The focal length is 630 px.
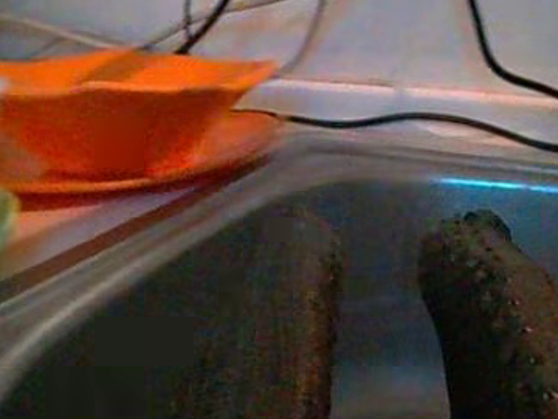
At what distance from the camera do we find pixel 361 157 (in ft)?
1.43

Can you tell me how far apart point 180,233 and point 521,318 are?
261 mm

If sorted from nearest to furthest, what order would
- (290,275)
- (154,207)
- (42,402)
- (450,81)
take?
(290,275), (42,402), (154,207), (450,81)

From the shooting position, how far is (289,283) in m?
0.08

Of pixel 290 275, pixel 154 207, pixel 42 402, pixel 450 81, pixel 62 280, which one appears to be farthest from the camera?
pixel 450 81

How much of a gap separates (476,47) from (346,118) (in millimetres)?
119

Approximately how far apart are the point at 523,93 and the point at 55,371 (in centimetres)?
37.5

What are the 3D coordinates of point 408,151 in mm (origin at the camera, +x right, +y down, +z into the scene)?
(93, -42, 440)

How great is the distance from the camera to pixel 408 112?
19.40 inches

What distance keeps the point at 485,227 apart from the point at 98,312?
192mm

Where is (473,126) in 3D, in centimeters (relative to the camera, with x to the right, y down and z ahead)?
(15.0, -6.4, 46.7)

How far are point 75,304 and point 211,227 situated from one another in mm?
99

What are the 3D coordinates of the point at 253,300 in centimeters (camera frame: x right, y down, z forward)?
(-0.3, 1.1, 7.4)

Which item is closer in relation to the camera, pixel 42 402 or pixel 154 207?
pixel 42 402

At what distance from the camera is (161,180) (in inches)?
14.32

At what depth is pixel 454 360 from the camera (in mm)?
82

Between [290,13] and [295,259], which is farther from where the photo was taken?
[290,13]

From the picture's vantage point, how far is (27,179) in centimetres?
35.9

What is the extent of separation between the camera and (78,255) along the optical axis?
28.8cm

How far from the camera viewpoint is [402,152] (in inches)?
17.25

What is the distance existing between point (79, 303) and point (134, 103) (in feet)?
0.39

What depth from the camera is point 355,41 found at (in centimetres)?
50.0

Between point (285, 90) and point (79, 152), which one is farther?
point (285, 90)
